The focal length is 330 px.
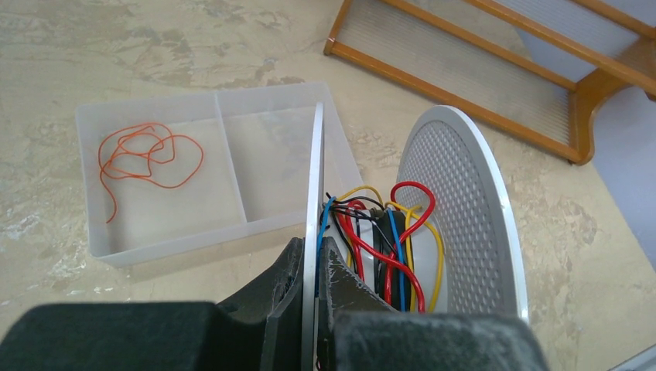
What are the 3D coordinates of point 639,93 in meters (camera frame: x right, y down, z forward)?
(0.536, -0.167, 0.576)

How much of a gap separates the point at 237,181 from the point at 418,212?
302 millimetres

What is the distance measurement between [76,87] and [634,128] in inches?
34.71

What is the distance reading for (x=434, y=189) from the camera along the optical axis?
165 millimetres

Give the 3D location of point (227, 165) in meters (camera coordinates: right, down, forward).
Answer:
(-0.135, -0.030, 0.424)

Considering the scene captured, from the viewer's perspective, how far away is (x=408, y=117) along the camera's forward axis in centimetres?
53.8

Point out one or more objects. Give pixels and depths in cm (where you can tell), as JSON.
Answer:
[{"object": "rack", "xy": [587, 108], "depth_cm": 60.7}, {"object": "tray", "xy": [186, 236]}, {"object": "cables", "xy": [385, 258]}, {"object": "spool", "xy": [464, 201], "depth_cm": 13.7}]

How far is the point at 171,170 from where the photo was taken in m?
0.402

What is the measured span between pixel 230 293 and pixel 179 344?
1.220 feet

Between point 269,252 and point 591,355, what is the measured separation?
0.475 meters

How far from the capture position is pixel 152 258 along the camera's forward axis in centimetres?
35.3

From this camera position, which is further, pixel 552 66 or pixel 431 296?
pixel 552 66

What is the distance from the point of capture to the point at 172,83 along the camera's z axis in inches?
17.73

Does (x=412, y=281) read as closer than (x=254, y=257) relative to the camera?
Yes

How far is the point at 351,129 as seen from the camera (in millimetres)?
500

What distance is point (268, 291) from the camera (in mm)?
83

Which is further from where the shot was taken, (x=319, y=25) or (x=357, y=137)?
(x=319, y=25)

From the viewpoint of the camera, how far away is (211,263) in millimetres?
380
